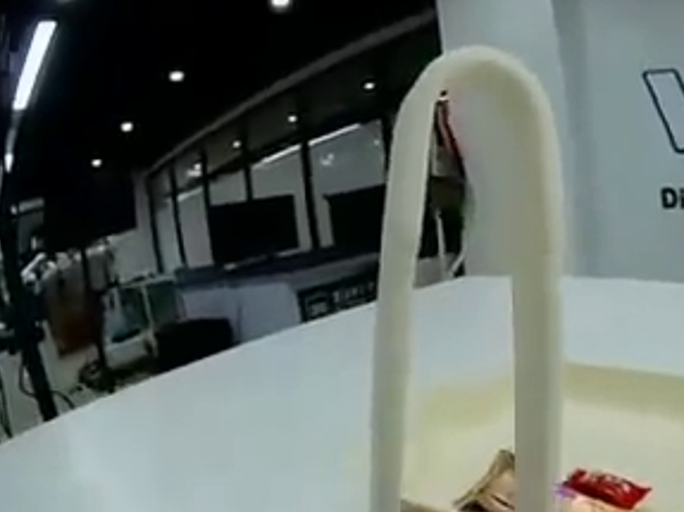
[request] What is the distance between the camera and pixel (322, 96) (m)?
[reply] Close to 4.317 metres.
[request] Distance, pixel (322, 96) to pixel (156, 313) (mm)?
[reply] I get 2605 millimetres.
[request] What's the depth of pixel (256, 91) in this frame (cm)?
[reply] Roughly 475.1 centimetres from the viewpoint.
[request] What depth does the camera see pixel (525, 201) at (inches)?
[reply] About 2.6 inches from the camera.
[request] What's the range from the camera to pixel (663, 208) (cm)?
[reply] Maybe 213.1 centimetres.
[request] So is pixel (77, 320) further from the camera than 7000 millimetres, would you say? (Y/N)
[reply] N.
